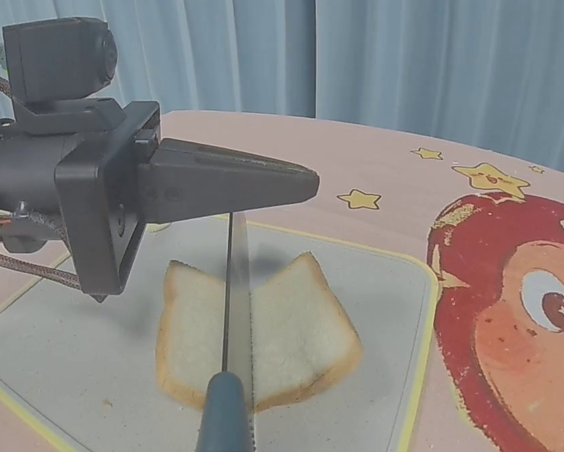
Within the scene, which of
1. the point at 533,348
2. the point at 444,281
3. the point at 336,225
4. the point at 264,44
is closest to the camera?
the point at 533,348

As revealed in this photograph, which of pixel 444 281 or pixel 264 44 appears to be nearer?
pixel 444 281

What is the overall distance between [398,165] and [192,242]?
240mm

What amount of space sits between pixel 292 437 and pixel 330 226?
16.8 centimetres

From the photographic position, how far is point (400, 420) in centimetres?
13.3

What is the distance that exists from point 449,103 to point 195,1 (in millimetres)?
806

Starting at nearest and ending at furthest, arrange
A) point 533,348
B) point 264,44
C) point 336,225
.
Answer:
point 533,348
point 336,225
point 264,44

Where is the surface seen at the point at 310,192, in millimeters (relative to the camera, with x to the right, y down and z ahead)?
(13, -15, 156)

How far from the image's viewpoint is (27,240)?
0.131m

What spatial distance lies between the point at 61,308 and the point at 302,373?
0.155 m

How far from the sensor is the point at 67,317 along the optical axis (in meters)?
0.181

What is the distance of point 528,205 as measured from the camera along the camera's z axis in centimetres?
31.4

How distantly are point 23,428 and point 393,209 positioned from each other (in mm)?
294

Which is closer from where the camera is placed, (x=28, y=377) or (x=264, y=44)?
(x=28, y=377)

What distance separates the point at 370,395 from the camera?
0.143 meters

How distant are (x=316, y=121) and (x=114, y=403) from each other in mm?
470

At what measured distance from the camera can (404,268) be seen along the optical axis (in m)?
0.221

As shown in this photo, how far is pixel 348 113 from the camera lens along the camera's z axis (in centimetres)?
97.7

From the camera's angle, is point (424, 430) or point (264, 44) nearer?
point (424, 430)

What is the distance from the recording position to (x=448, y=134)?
916 mm

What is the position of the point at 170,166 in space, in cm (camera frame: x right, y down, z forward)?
(-4.3, -2.4, 13.5)

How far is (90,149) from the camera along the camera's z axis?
10.4cm

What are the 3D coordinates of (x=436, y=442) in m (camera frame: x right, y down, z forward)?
(0.068, 0.087, 0.125)
